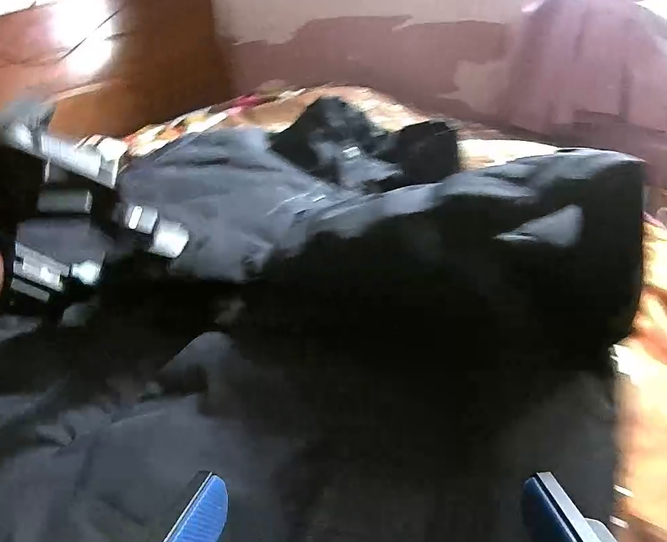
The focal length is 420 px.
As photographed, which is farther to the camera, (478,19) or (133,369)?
(478,19)

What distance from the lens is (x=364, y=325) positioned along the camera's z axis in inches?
7.96

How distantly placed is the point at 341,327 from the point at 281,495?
0.092 meters

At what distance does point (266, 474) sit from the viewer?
5.43 inches

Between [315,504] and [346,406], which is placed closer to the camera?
[315,504]

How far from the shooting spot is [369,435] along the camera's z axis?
0.157 metres

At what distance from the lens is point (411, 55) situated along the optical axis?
1.135m

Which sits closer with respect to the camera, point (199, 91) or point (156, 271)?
point (156, 271)

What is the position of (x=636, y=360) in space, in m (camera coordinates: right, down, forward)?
(0.189, 0.046, 0.205)

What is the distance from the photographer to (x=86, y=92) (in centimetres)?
94.1

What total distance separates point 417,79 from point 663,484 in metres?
1.238

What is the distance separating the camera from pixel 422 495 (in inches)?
5.27

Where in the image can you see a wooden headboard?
[44,71]

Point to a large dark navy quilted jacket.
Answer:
(112,503)

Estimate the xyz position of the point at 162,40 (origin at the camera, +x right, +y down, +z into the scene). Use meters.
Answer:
(-0.556, -0.776, 1.119)

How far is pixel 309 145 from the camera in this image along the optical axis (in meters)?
0.497

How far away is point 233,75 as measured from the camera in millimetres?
1441

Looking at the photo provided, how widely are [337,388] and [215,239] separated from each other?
19.6cm

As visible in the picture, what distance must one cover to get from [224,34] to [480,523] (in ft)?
5.398
